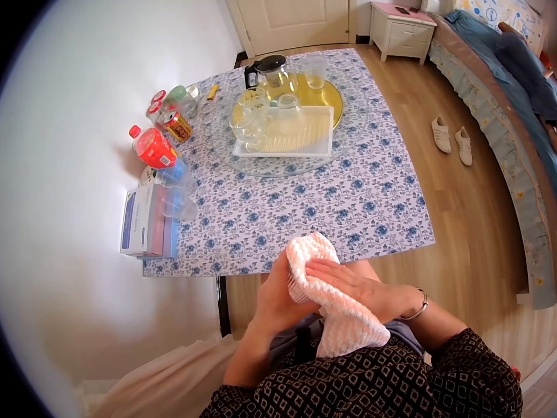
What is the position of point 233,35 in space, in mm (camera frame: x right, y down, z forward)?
(-510, -1687, 1553)

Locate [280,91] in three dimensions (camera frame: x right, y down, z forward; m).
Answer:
(-0.004, -0.359, 0.588)

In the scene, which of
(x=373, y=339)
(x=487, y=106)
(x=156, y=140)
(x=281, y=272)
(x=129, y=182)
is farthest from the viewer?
(x=487, y=106)

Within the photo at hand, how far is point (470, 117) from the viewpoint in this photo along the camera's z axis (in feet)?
3.27

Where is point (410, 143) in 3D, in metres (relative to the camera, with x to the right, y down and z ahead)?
(0.834, -0.429, 1.139)

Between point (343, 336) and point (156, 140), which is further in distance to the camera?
point (156, 140)

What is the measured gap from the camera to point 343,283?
253 mm

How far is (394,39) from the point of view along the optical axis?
1.19 metres

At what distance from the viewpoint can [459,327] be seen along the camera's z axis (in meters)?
0.21

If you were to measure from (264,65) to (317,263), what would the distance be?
0.51 meters

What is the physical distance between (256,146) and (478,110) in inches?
64.12

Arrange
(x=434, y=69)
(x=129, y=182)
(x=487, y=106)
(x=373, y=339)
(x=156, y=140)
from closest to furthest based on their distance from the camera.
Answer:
(x=373, y=339)
(x=156, y=140)
(x=129, y=182)
(x=487, y=106)
(x=434, y=69)

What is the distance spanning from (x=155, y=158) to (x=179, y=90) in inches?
13.08

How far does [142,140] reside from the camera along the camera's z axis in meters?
0.49

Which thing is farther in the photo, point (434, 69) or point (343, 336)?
point (434, 69)

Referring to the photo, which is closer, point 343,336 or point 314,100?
point 343,336

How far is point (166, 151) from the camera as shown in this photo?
1.658 feet

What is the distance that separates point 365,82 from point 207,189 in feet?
1.98

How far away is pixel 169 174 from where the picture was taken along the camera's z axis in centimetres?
54.6

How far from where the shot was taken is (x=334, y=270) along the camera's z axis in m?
0.28

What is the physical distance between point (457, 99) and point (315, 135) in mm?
1613

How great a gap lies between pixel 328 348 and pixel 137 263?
0.59 meters

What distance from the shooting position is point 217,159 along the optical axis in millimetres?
596
